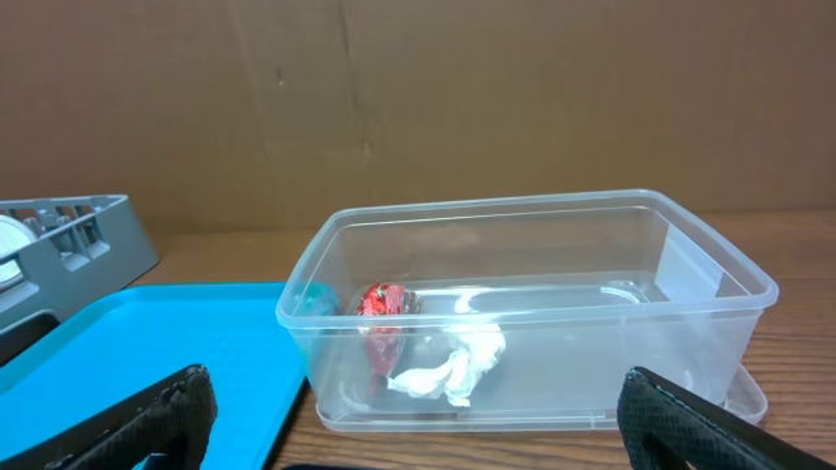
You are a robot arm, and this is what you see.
Q1. How wide should I open the fingers to get around the tub @ (524, 261) (mm)?
A1. about 290 mm

Q2. Please report the distance between the lens and the tub @ (524, 261). Use mm.
A2. about 442 mm

